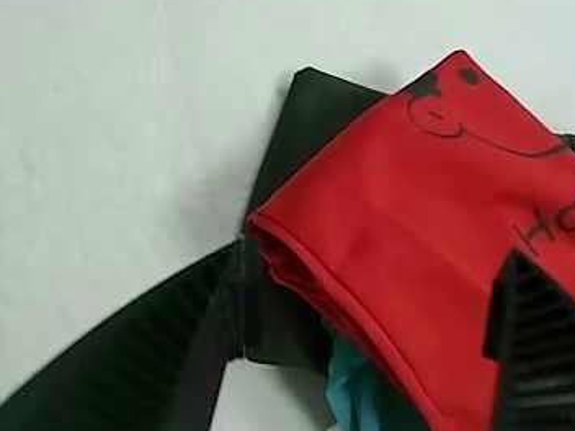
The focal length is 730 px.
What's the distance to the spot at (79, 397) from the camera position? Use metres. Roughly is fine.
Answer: 0.09 m
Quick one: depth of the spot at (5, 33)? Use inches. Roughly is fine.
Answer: 14 in
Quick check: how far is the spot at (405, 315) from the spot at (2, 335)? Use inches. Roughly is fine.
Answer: 7 in
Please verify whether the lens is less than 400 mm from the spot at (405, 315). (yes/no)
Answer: Yes
